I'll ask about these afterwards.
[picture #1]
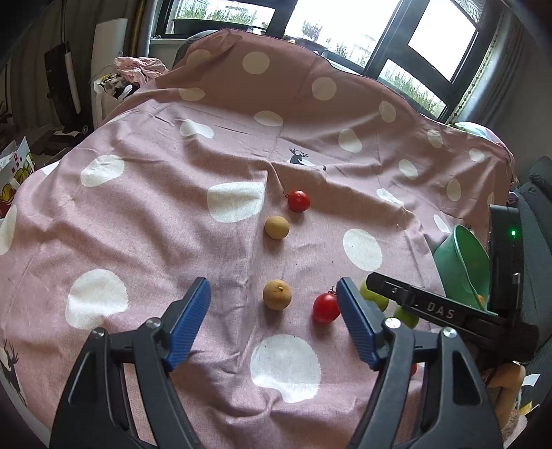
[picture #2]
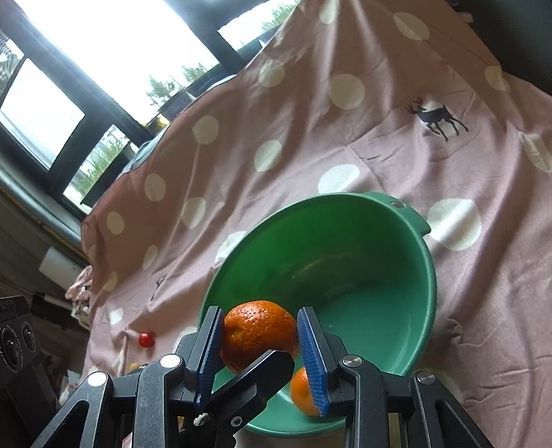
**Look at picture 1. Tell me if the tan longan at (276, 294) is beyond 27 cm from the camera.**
No

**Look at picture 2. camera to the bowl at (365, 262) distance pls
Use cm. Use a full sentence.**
The bowl at (365, 262) appears at a camera distance of 24.1 cm.

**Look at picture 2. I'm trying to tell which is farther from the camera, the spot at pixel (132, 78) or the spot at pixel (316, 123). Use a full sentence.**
Of the spot at pixel (132, 78) and the spot at pixel (316, 123), the one farther from the camera is the spot at pixel (132, 78).

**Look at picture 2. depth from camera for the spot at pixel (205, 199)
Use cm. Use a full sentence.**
The spot at pixel (205, 199) appears at a camera distance of 52.9 cm.

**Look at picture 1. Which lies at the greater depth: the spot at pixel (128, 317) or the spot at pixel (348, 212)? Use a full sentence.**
Of the pair the spot at pixel (128, 317) and the spot at pixel (348, 212), the one farther out is the spot at pixel (348, 212).

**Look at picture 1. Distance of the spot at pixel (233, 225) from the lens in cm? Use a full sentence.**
Judging by eye, the spot at pixel (233, 225) is 20.2 cm from the camera.

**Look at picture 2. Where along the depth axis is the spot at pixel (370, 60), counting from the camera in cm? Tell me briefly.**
The depth of the spot at pixel (370, 60) is 35.9 cm.

